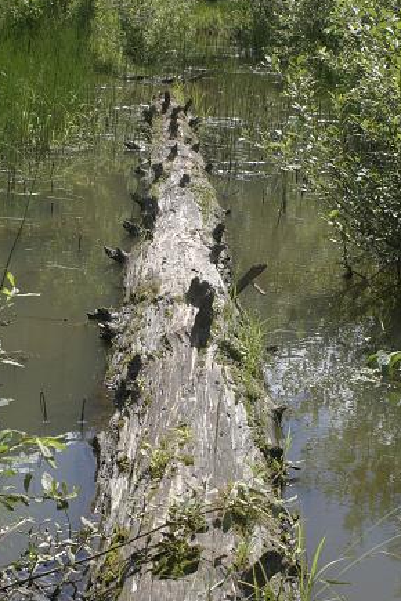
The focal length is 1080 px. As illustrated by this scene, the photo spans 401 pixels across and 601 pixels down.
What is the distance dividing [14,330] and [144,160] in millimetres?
4063

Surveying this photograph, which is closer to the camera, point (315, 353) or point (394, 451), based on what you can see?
point (394, 451)

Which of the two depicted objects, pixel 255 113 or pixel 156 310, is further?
pixel 255 113

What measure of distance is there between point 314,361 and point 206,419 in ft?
7.06

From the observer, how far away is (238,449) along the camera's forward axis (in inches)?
148

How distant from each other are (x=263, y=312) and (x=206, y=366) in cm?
237

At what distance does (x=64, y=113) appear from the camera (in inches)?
423

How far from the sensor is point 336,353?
6172 millimetres

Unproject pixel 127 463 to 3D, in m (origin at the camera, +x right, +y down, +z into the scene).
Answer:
(-0.26, 0.58, 3.81)

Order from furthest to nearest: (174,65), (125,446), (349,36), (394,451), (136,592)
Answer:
(174,65) → (349,36) → (394,451) → (125,446) → (136,592)

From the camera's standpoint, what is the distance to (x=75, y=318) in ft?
21.0

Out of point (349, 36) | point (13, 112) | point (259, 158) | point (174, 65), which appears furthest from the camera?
point (174, 65)

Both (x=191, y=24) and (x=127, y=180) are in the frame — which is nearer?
(x=127, y=180)

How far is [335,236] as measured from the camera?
802 centimetres

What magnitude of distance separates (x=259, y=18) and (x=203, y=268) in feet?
56.3

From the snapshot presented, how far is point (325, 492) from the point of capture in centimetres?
443

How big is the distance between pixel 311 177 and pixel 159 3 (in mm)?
12924

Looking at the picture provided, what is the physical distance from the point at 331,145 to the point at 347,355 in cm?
177

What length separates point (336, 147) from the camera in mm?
7240

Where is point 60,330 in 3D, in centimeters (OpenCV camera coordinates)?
(-81, 17, 617)

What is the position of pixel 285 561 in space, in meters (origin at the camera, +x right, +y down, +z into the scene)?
(0.26, 0.78, 3.22)

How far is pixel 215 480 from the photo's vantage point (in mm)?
3527

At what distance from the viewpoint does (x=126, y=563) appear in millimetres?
3103
